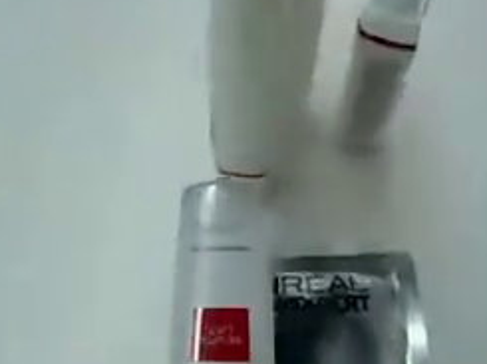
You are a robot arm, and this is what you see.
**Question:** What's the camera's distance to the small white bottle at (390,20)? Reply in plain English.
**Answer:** Looking through the camera, the small white bottle at (390,20) is about 152 millimeters away.

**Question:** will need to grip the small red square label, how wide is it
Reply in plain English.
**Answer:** The small red square label is roughly 15 millimeters across.

